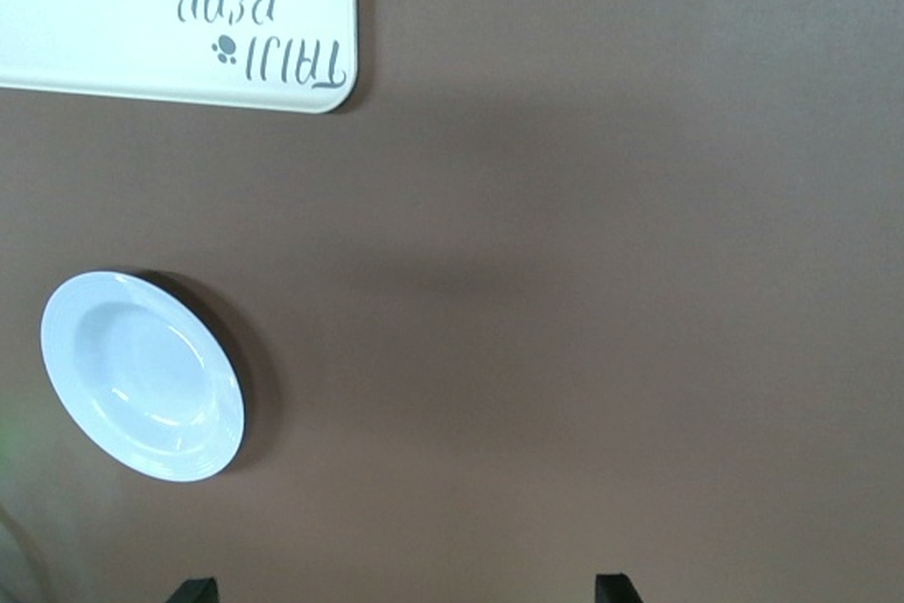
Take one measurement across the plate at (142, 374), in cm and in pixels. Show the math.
Physical span ≈ 21.9 cm
Edge pixels: (61, 287), (224, 467)
Span in pixels = √((224 − 61)² + (467 − 287)²) = 243 px
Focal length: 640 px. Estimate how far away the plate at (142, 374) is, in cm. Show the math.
Depth = focal length × physical span ÷ span in pixels = 640 × 21.9 ÷ 243 = 57.7 cm
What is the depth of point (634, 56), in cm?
38.8
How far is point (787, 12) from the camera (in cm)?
35.6
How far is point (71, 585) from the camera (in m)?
0.862
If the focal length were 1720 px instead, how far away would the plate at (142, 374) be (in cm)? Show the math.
Depth = focal length × physical span ÷ span in pixels = 1720 × 21.9 ÷ 243 = 155.0 cm
